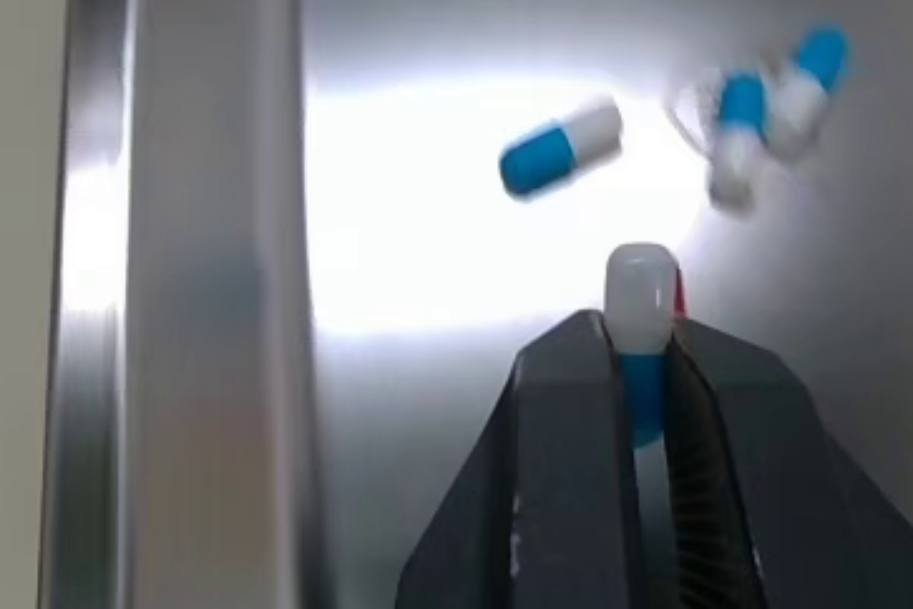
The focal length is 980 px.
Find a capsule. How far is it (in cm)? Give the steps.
Pixel: (572, 144)
Opposite edges: (503, 177), (620, 119)
Apparent span = sqrt((620 - 503)^2 + (177 - 119)^2) = 131 px
Actual span ≈ 2.1 cm
Distance from the camera = focal length * actual span / apparent span = 980 * 2.1 / 131 = 15.7 cm
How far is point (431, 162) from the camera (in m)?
0.158
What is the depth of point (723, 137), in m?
0.154
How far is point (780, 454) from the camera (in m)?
0.072
